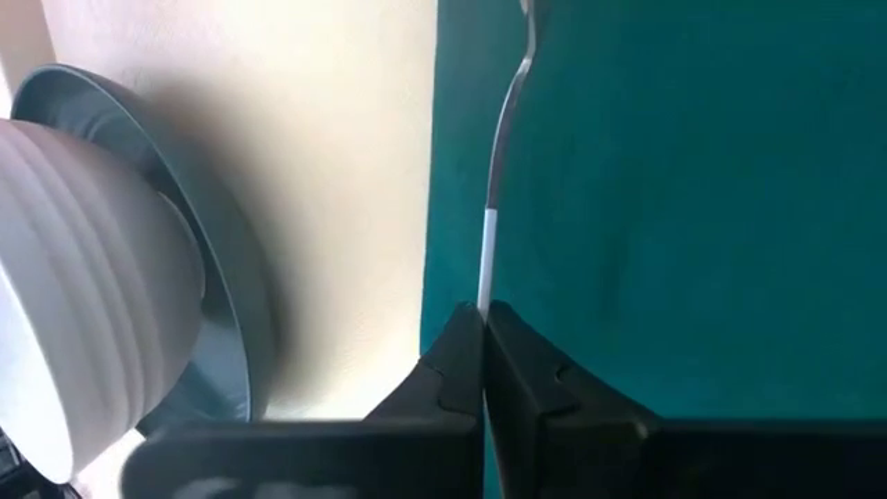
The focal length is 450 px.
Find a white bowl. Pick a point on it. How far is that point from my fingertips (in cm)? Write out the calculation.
Where the fingertips would meet: at (485, 325), depth ≈ 10.9 cm
White bowl: at (100, 257), depth ≈ 15.2 cm
Forward = object depth - fingertip depth = 15.2 - 10.9 = 4.3 cm
Right of the fingertips ≈ -12.7 cm
Down from the fingertips ≈ -1.6 cm
Straight-line distance = √(forward² + right² + down²) = √(4.3² + (-12.7)² + (-1.6)²) = 13.5 cm
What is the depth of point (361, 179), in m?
0.152
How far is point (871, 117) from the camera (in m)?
0.071
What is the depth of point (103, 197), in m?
0.162
